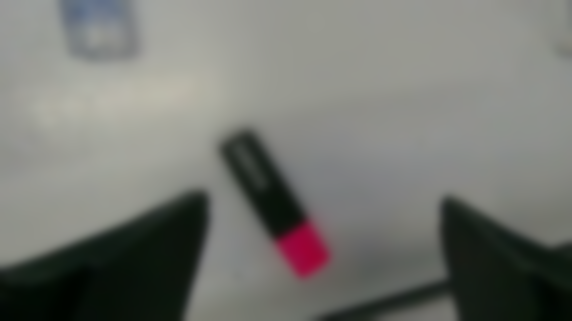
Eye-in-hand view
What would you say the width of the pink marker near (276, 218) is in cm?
Best guess: 2.5 centimeters.
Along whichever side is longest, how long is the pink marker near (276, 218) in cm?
Estimated 10.4 centimeters.
